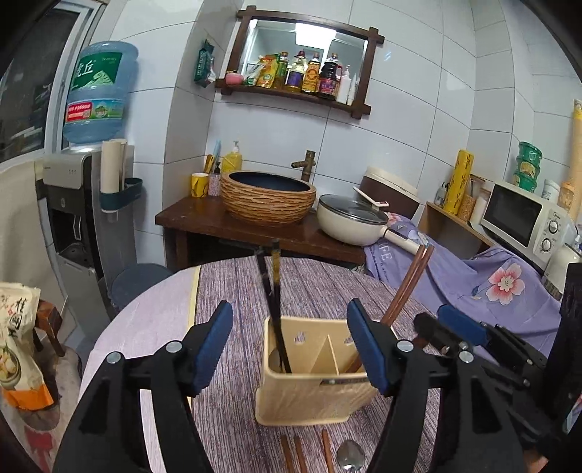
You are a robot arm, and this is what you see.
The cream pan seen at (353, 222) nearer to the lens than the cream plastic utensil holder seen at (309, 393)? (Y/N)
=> N
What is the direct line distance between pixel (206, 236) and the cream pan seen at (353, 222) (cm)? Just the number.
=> 62.4
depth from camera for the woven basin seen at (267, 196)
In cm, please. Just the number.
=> 71.9
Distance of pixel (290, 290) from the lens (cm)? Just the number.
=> 50.0
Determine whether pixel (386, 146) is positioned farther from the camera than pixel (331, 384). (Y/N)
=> Y
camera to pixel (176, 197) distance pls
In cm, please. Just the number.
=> 86.6
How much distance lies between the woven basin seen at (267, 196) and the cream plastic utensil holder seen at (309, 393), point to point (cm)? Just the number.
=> 62.7
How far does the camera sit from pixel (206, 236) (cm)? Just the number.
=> 94.4
